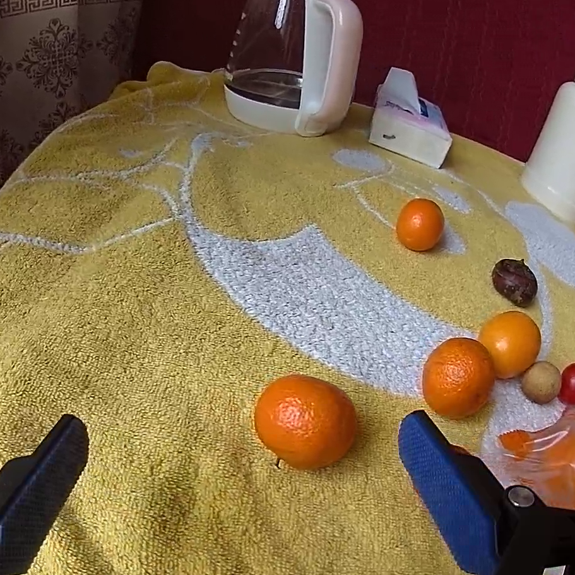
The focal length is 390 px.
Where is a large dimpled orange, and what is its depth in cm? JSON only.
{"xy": [306, 420], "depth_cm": 13.0}
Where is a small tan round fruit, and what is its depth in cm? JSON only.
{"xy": [541, 382], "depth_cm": 17.1}
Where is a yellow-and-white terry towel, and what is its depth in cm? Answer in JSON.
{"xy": [94, 331], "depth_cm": 18.1}
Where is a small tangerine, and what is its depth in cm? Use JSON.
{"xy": [420, 223], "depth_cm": 24.9}
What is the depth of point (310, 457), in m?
0.13
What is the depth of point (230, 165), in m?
0.30
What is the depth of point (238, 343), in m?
0.19
